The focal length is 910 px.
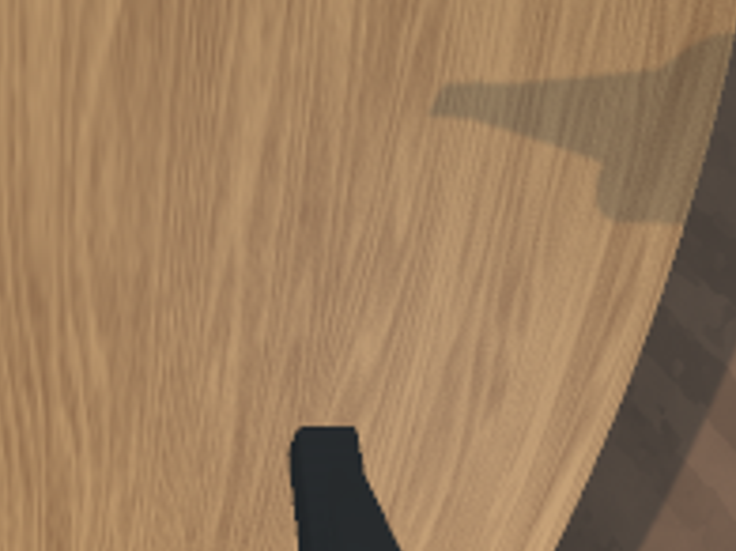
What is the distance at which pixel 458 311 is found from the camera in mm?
259

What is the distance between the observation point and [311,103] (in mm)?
207

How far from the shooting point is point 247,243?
0.219m

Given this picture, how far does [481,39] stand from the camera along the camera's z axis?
0.711ft

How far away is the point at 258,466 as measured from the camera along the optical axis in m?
0.261

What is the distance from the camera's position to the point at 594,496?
2.324 feet

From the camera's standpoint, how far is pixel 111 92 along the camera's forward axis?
0.186m
